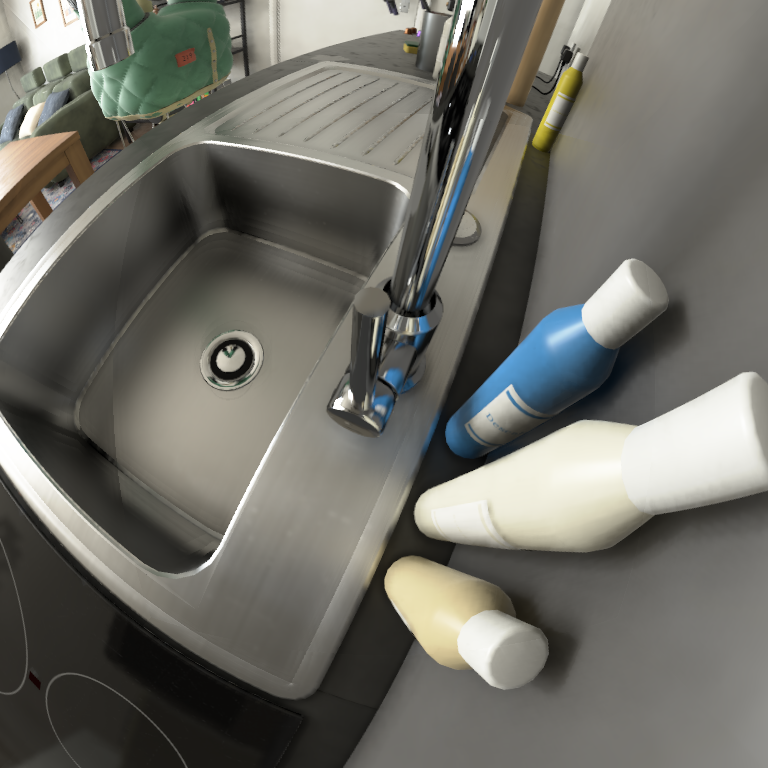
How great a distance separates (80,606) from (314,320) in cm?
42.8

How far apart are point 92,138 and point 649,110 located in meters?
3.272

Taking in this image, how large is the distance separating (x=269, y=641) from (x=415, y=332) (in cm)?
21.4

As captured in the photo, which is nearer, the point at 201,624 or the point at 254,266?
the point at 201,624

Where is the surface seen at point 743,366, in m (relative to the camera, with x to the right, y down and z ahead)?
(0.090, -0.004, 0.052)

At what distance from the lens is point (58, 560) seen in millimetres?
157

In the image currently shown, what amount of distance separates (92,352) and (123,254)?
14.9 centimetres

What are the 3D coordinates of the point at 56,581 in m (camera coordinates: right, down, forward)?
(-0.256, 0.154, 0.149)

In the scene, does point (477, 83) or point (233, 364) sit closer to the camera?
point (477, 83)

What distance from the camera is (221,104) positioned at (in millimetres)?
430

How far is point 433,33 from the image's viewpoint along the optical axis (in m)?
0.487

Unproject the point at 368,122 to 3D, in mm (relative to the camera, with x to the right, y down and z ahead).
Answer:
(-24, -402, 425)

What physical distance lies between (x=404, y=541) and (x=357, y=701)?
12.4 centimetres

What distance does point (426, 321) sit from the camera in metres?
0.181

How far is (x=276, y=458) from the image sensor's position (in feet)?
0.724

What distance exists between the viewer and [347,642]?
0.180 meters

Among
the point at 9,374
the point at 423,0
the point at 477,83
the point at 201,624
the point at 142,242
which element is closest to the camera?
the point at 477,83

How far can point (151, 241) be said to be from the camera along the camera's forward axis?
40.8 cm

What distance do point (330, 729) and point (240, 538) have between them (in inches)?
6.07

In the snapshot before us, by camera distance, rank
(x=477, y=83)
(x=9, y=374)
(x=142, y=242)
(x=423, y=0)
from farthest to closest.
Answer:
1. (x=423, y=0)
2. (x=142, y=242)
3. (x=9, y=374)
4. (x=477, y=83)

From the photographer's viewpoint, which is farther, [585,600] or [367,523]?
[367,523]

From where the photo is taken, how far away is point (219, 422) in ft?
1.290

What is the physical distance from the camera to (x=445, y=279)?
298 mm
